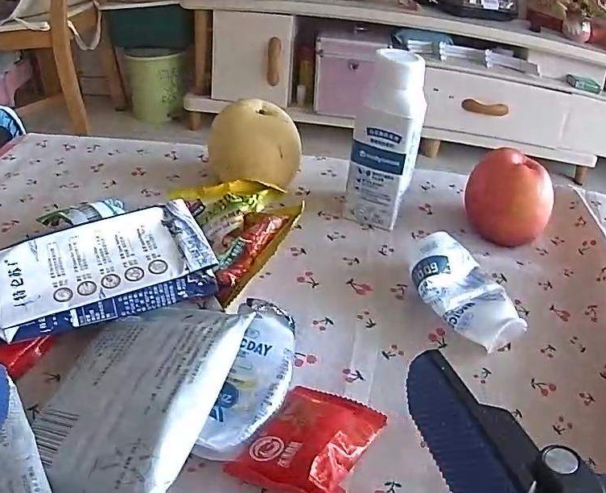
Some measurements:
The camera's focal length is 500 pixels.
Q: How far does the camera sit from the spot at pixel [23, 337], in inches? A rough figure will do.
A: 10in
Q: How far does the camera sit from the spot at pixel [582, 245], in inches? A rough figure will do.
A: 15in
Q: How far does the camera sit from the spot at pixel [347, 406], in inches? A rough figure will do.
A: 10in
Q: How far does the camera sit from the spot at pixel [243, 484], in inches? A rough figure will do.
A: 9in
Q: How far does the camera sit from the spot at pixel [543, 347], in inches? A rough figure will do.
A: 12in
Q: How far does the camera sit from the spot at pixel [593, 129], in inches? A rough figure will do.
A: 52in
